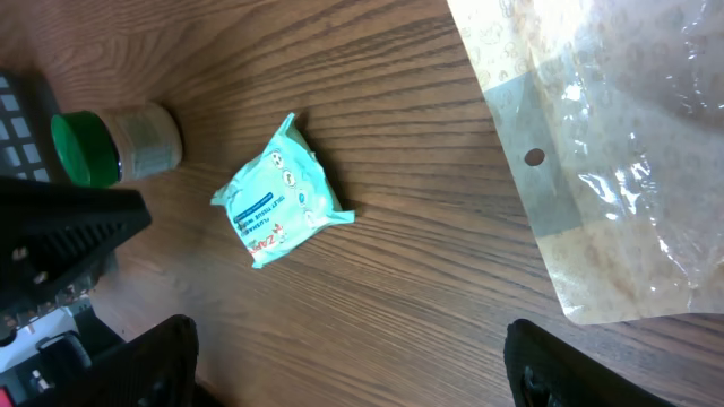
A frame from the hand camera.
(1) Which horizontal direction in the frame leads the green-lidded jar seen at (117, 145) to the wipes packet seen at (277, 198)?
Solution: Right.
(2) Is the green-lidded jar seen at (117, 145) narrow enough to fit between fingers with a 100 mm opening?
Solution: Yes.
